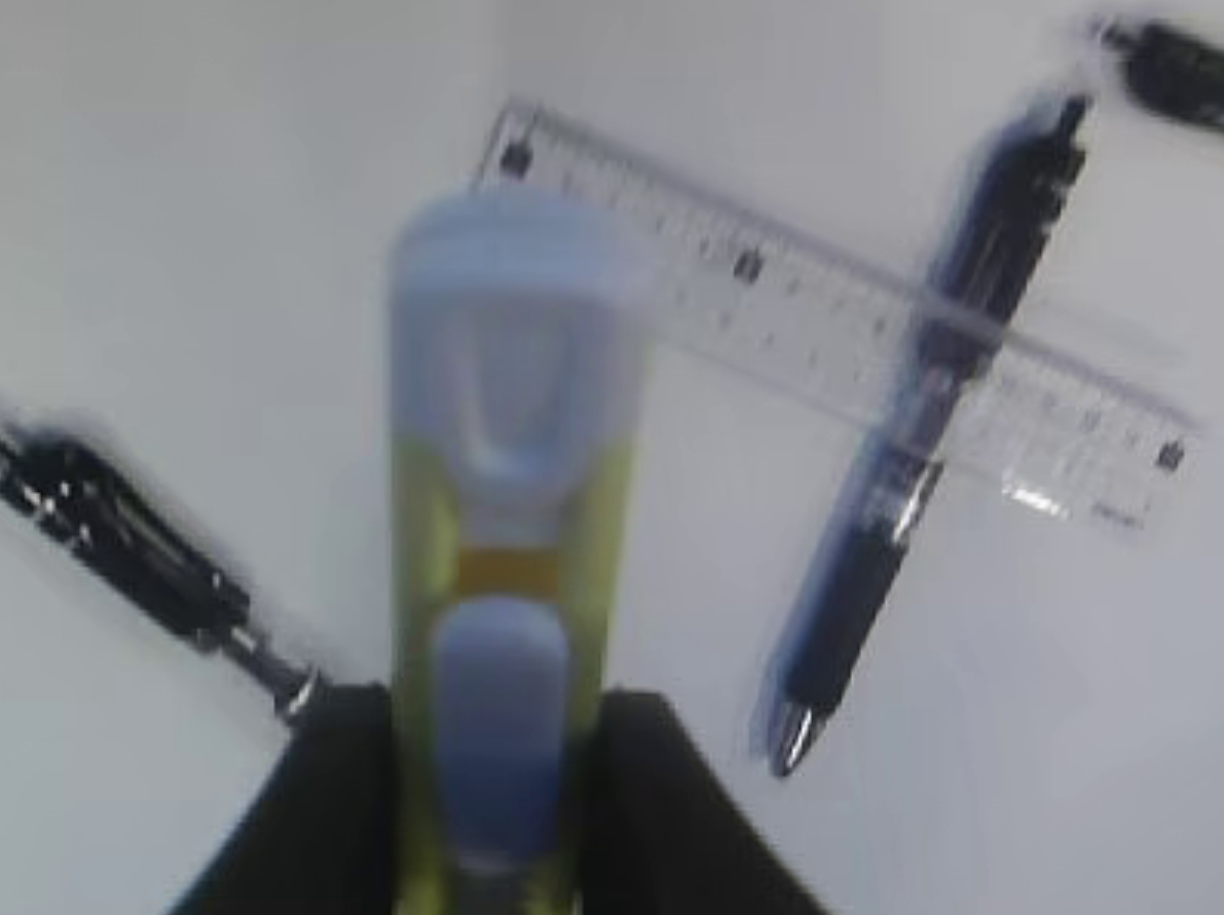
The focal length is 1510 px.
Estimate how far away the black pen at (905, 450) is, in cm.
30.6
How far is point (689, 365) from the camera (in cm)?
29.8
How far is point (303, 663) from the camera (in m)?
0.287
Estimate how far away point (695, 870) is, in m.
0.090
